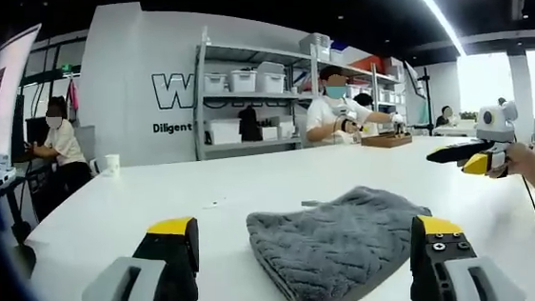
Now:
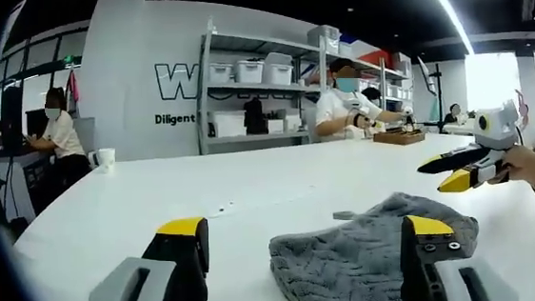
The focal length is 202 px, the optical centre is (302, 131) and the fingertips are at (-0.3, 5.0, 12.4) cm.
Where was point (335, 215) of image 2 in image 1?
[303, 203]
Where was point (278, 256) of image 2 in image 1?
[252, 227]
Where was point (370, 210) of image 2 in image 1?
[334, 200]
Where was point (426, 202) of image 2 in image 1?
[385, 194]
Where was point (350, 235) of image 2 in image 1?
[311, 216]
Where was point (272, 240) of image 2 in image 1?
[249, 216]
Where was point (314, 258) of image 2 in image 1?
[279, 230]
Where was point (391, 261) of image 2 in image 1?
[337, 235]
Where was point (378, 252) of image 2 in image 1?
[330, 229]
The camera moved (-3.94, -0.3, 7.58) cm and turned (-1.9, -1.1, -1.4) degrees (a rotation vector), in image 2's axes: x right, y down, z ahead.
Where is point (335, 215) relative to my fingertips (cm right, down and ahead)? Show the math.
Match in image 1: (303, 203)
Lens distortion: too large to triangulate
Estimated depth ≈ 26.0 cm
Right of the camera ≈ 4.6 cm
Down from the camera ≈ 11.7 cm
From the fingertips = (right, down, depth) - fingertips = (4.6, 11.7, 26.0) - (-0.3, 5.0, 12.4) = (4.9, 6.7, 13.6) cm
Between the fingers? no
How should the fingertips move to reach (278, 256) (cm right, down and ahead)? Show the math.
Match in image 1: (252, 227)
Lens distortion: too large to triangulate
Estimated depth ≈ 16.0 cm
Right of the camera ≈ -2.2 cm
Down from the camera ≈ 11.6 cm
From the fingertips = (right, down, depth) - fingertips = (-2.2, 11.6, 16.0) - (-0.3, 5.0, 12.4) = (-1.9, 6.6, 3.6) cm
Between the fingers? no
